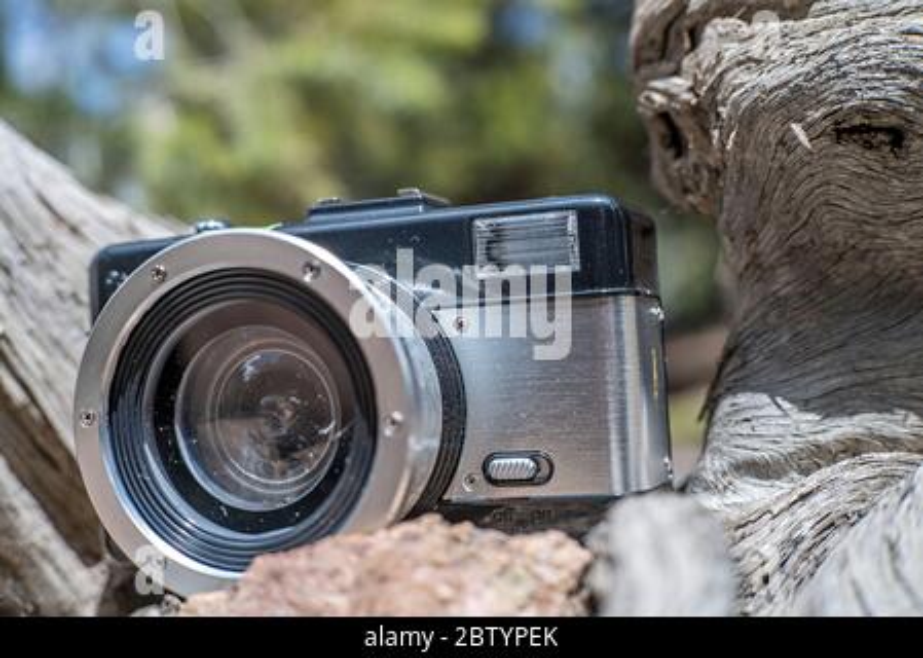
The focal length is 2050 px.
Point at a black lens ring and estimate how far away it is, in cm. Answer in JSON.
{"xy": [140, 422], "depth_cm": 36.2}
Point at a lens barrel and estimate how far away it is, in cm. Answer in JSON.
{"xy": [251, 408], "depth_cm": 36.5}
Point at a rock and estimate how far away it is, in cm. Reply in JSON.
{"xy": [412, 574], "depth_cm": 31.4}
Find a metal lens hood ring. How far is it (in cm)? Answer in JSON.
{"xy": [338, 295], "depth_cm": 33.9}
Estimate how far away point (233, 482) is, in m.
0.362
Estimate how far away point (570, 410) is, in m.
0.364
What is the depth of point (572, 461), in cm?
36.3
